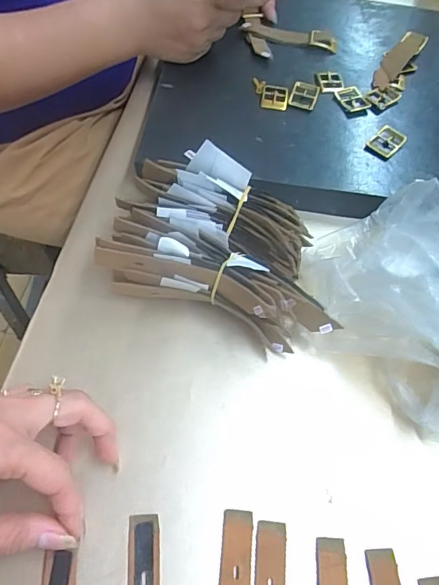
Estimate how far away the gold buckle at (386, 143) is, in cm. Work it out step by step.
Endpoints: (374, 155), (398, 131)
Actual size ≈ 2.9 cm
Size in pixels = √((398 - 374)² + (155 - 131)²) = 34 px
Focal length ≈ 450 px
Depth = focal length · actual size / size in pixels = 450 · 2.9 / 34 = 38.4 cm
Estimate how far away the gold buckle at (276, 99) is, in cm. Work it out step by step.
Endpoints: (260, 97), (288, 97)
Actual size ≈ 2.5 cm
Size in pixels = 288 - 260 = 28 px
Depth = focal length · actual size / size in pixels = 450 · 2.5 / 28 = 40.2 cm
